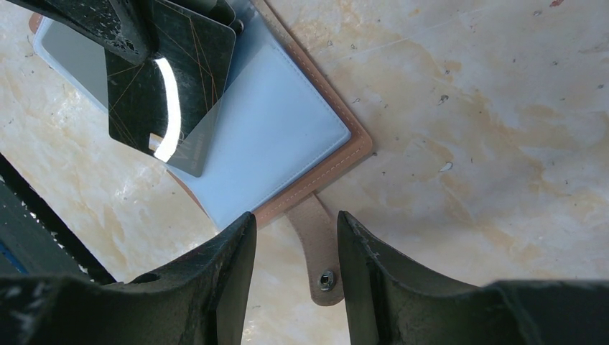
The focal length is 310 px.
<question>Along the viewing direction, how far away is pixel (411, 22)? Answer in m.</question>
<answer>0.120 metres.</answer>
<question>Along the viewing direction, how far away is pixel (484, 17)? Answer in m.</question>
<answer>0.113 metres.</answer>
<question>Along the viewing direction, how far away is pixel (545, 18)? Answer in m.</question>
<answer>0.109 metres.</answer>
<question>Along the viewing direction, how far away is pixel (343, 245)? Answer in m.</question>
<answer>0.127 metres.</answer>
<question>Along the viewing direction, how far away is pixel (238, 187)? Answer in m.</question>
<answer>0.158 metres.</answer>
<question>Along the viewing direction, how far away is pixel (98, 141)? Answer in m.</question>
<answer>0.188 metres.</answer>
